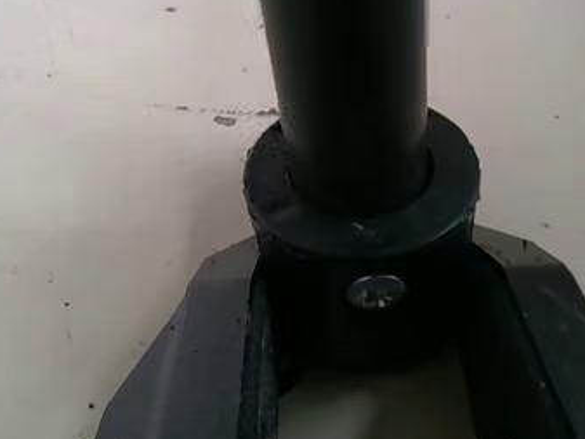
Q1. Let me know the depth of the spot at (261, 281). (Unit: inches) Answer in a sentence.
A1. Relative to the camera, the spot at (261, 281) sits at a depth of 3.2 inches.

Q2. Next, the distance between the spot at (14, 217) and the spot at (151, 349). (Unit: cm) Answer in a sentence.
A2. Between the spot at (14, 217) and the spot at (151, 349), the distance is 5.8 centimetres.

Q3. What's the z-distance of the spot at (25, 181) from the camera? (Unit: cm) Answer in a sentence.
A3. From the viewpoint of this photo, the spot at (25, 181) is 12.2 centimetres away.

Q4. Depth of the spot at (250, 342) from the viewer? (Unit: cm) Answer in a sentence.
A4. The estimated depth of the spot at (250, 342) from the camera is 7.1 centimetres.

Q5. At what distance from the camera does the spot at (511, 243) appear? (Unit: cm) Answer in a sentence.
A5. The spot at (511, 243) lies at roughly 8.2 centimetres from the camera.

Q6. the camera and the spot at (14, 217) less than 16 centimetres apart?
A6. yes

